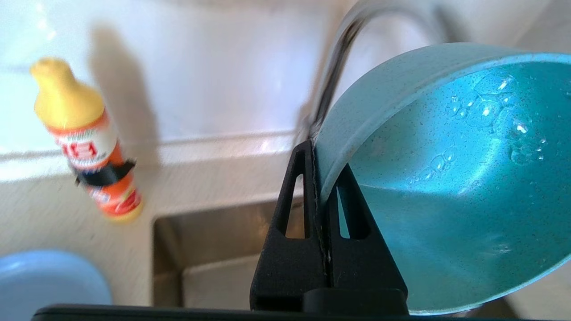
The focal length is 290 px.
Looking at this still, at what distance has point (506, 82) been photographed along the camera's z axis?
0.127 metres

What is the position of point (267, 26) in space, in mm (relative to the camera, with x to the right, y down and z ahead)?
(-27, -192, 394)

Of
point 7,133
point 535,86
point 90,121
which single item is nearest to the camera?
point 535,86

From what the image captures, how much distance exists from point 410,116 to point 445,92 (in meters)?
0.019

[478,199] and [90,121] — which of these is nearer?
[478,199]

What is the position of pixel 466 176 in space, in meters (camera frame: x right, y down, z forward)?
(0.097, 0.005, 0.158)

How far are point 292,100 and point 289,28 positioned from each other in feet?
0.399

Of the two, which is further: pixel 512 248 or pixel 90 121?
pixel 90 121

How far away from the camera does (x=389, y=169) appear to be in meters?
0.165

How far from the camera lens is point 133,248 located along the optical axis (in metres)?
0.400

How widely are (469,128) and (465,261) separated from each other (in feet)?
0.216

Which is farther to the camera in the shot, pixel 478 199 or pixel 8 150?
pixel 8 150

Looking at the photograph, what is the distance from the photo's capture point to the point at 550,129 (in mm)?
127

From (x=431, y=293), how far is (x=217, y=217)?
40.2cm

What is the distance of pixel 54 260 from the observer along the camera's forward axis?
1.187 ft

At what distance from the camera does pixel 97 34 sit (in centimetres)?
34.9

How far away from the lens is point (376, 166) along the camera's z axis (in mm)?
164

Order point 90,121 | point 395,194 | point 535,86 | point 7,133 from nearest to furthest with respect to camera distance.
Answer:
point 535,86 → point 395,194 → point 90,121 → point 7,133

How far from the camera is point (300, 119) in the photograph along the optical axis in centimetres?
53.3

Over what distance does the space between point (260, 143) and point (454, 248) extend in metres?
0.429

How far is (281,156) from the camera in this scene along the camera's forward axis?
55.7cm

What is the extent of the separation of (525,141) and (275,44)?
1.147 ft

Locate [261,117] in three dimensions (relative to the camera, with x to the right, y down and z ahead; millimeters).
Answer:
(-45, -87, 508)
